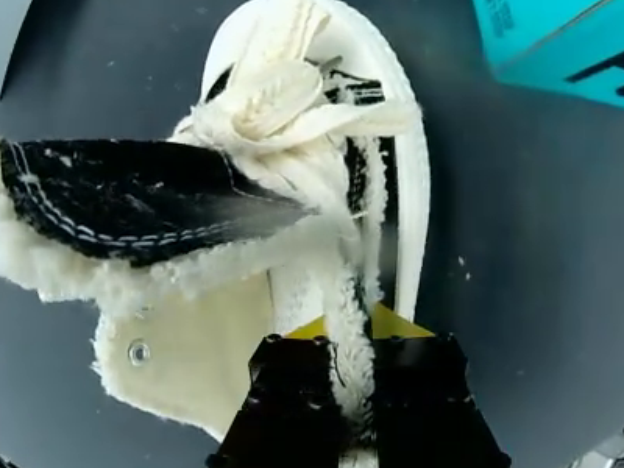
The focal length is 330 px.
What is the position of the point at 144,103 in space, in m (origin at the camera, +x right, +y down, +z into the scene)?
(-0.106, -0.074, 0.173)

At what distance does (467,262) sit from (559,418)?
0.20m

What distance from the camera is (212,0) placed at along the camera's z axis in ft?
0.56

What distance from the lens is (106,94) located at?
171mm

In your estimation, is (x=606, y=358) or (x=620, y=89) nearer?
(x=620, y=89)

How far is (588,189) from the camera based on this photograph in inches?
7.50

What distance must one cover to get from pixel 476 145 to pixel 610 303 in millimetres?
204

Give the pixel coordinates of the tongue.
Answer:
[119, 202]

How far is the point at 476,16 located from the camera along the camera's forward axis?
0.18 metres

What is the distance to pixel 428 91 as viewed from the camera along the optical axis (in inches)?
7.09

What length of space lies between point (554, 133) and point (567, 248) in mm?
89

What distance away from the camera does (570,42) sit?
0.11m

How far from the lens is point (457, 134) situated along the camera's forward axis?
0.599ft

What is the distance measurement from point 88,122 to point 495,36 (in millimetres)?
274

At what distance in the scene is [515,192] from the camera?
0.19 meters

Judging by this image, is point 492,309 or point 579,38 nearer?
point 579,38

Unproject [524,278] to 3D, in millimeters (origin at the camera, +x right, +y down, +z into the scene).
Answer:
(143, 35, 191)

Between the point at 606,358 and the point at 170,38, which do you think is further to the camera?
the point at 606,358
